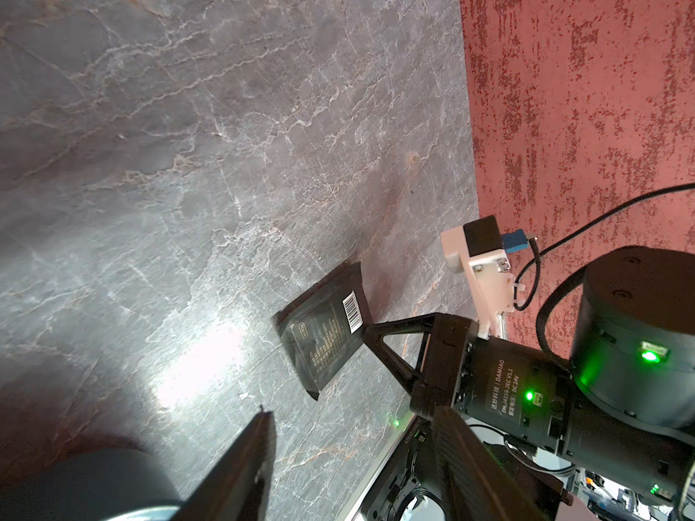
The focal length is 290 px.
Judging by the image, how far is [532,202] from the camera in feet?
1.43

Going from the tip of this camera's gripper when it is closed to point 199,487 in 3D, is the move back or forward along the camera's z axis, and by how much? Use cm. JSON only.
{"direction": "back", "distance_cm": 2.9}

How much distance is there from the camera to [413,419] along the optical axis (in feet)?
1.22

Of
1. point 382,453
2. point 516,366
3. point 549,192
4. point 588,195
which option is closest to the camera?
point 516,366

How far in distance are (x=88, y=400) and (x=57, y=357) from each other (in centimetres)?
2.6

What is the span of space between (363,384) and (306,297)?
0.12 m

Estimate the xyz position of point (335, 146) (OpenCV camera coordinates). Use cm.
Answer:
(-0.9, -8.5, 23.3)

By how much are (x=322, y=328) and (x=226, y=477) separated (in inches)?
6.89

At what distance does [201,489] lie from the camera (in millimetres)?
65

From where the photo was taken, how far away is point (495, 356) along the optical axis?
194 millimetres

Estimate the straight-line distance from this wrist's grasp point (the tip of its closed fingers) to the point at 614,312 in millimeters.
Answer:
122

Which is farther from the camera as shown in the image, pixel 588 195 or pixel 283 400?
pixel 588 195

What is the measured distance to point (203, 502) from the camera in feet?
0.21

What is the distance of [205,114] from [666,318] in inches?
9.31

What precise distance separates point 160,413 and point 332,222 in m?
0.16

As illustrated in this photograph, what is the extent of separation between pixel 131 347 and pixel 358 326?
0.560 feet

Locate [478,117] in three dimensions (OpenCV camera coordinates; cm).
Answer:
(19.7, -20.0, 43.2)

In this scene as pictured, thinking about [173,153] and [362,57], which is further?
[362,57]

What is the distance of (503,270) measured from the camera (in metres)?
0.23

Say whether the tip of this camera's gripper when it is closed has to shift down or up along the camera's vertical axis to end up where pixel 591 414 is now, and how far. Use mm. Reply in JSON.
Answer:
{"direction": "down", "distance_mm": 30}

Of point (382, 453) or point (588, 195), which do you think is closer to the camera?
point (382, 453)

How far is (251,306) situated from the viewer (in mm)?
202

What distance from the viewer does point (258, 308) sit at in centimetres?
20.5

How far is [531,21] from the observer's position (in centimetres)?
34.0

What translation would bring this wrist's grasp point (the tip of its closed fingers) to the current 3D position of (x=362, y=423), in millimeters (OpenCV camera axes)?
(13, 108, 207)

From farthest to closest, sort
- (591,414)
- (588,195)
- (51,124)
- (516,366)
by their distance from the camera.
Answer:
(588,195) > (516,366) > (591,414) > (51,124)

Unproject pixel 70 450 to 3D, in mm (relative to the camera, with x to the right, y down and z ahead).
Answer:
(-134, 86, 145)
